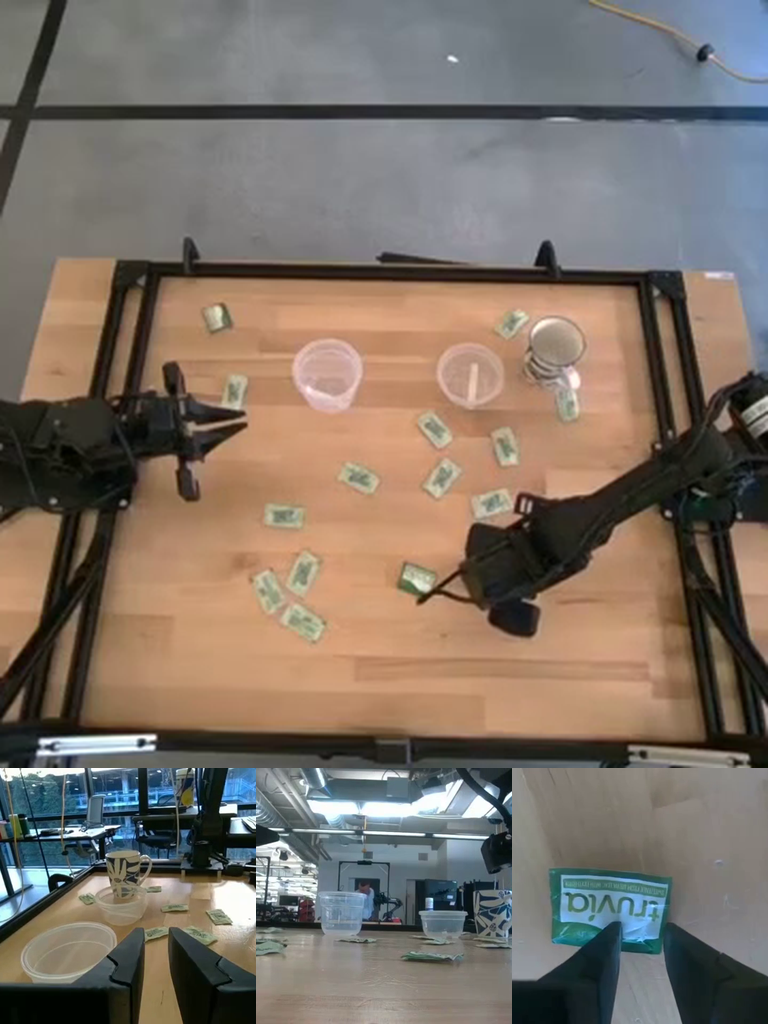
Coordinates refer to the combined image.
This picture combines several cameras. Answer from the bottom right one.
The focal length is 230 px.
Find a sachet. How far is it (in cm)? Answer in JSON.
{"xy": [636, 939], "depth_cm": 9.8}
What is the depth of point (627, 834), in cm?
9.1
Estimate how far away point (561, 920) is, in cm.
9.6
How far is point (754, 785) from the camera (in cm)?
8.6
